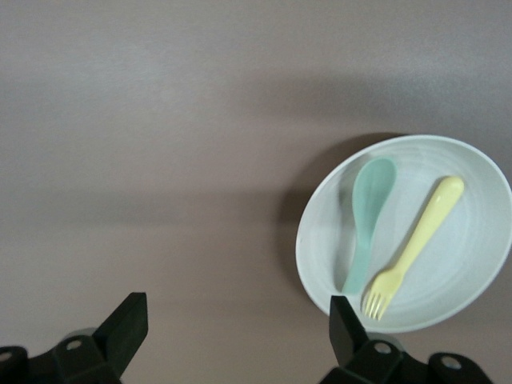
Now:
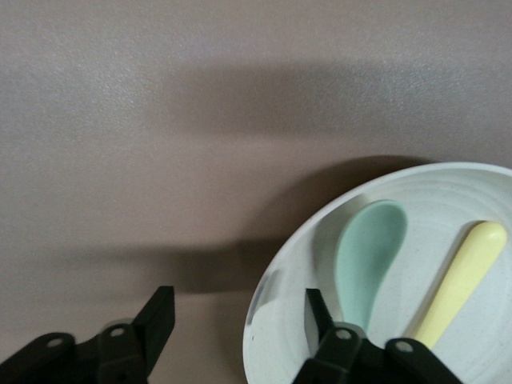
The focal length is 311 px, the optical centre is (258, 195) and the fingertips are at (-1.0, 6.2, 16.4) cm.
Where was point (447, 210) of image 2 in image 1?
[425, 168]
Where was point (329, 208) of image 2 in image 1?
[346, 162]
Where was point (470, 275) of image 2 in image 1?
[440, 210]
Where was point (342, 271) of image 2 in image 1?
[356, 201]
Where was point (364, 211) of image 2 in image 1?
[368, 164]
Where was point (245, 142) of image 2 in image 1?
[296, 125]
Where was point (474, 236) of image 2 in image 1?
[443, 185]
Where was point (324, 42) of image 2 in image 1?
[351, 64]
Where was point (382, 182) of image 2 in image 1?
[381, 145]
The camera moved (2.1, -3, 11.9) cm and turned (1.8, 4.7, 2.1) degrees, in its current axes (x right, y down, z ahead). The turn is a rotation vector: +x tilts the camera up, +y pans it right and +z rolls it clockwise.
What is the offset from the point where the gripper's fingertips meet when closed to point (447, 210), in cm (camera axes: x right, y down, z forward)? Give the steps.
Same point in image 1: (425, 168)
Lens distortion: small
With the camera's turn undone = (425, 168) rotated by (-1.8, -4.7, -2.1) degrees = (392, 173)
Shift in x = 392 - 447 = -55 px
Pixels from centre = 392 - 258 = 134 px
Depth = (focal length · move right - pixels from centre · move ahead) / shift = (311 · 2.1 - 134 · 11.9) / (-55) = (653.1 - 1594.6) / (-55) = -941.5 / (-55) = 17.1 cm
Right of the camera = (x - centre x) · depth / focal length = (447 - 258) · 17.1 / 311 = 10.4 cm
Down from the camera = (y - centre y) · depth / focal length = (210 - 195) · 17.1 / 311 = 0.8 cm
From the fingertips = (right, down, depth) - fingertips = (10.4, 0.8, 17.1) - (-1.0, 6.2, 16.4) = (11.4, -5.4, 0.7) cm
Would the fingertips close on that exact spot? no
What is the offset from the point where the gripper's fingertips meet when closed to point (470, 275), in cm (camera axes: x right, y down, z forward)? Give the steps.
Same point in image 1: (440, 210)
Lens distortion: small
With the camera's turn undone = (440, 210) rotated by (-1.8, -4.7, -2.1) degrees = (408, 213)
Shift in x = 408 - 470 = -62 px
Pixels from centre = 408 - 258 = 150 px
Depth = (focal length · move right - pixels from centre · move ahead) / shift = (311 · 2.1 - 150 · 11.9) / (-62) = (653.1 - 1785) / (-62) = -1131.9 / (-62) = 18.3 cm
Right of the camera ≈ 12.7 cm
Down from the camera ≈ 4.8 cm
From the fingertips = (right, down, depth) - fingertips = (12.7, 4.8, 18.3) - (-1.0, 6.2, 16.4) = (13.7, -1.4, 1.9) cm
Would the fingertips close on that exact spot? no
